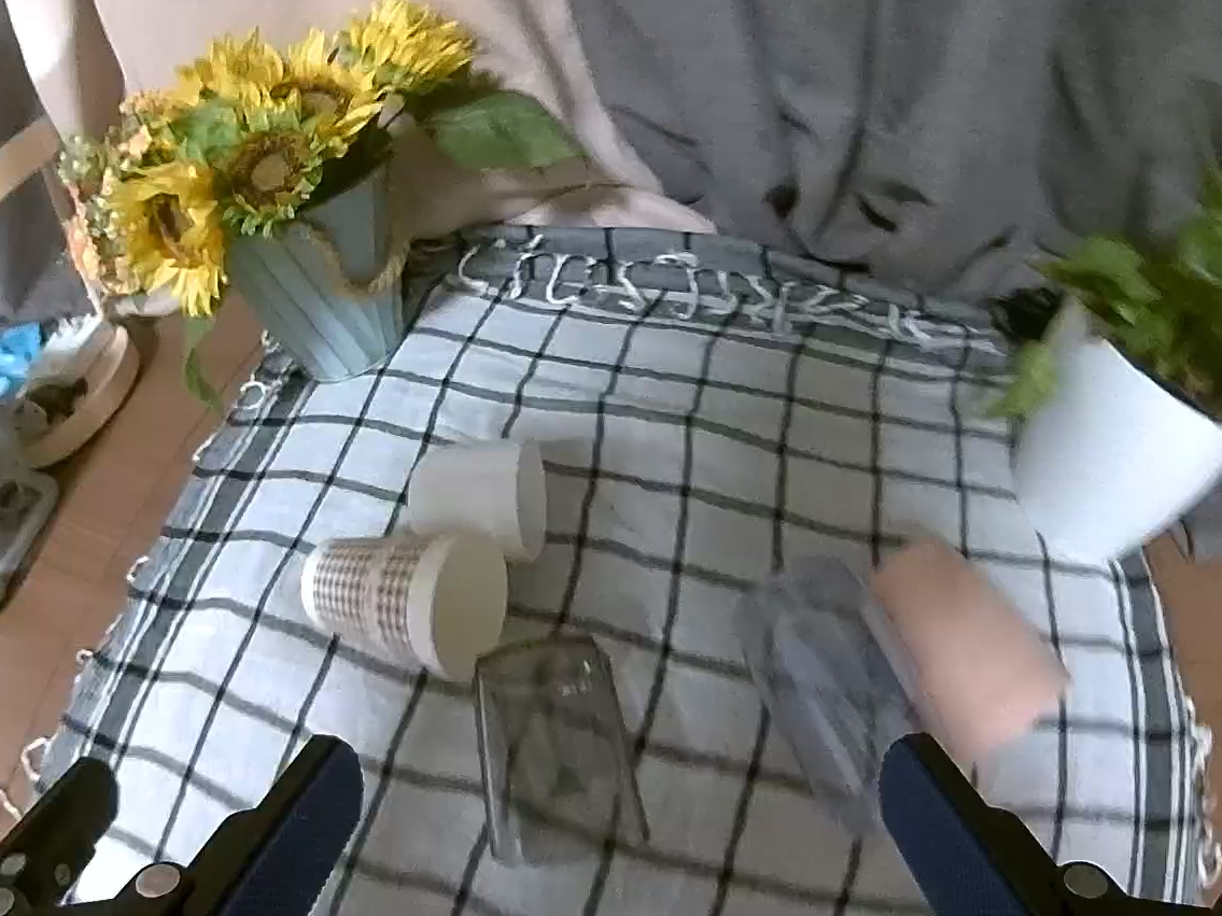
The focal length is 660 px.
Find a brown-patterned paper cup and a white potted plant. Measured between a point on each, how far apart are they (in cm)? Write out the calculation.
Brown-patterned paper cup: pixel (426, 603), depth: about 28.1 cm
White potted plant: pixel (1145, 389), depth: about 24.2 cm
Difference across the image: about 35.6 cm
Depth difference = 28.1 - 24.2 = 3.9 cm
Total distance = sqrt(difference across the image^2 + depth difference^2) = sqrt(35.6^2 + 3.9^2) = 35.8 cm
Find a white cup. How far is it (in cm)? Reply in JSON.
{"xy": [487, 487], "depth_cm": 32.5}
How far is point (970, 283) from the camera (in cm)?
42.2
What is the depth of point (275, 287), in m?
0.370
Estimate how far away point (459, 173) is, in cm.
43.9
